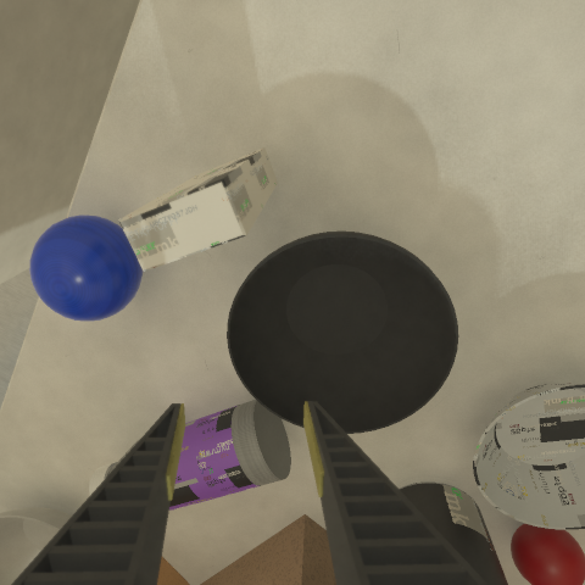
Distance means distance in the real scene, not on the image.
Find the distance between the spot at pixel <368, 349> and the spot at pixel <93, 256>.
~160 millimetres.
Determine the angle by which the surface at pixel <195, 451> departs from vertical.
~42 degrees.
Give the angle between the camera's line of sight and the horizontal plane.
~67 degrees.
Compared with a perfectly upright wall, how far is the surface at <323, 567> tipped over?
~0 degrees.
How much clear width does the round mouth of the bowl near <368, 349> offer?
~109 millimetres.
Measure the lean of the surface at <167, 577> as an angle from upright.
~0 degrees.
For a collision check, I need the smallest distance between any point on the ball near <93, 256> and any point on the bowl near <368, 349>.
~53 millimetres.
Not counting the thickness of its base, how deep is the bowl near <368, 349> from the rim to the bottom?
~37 millimetres.
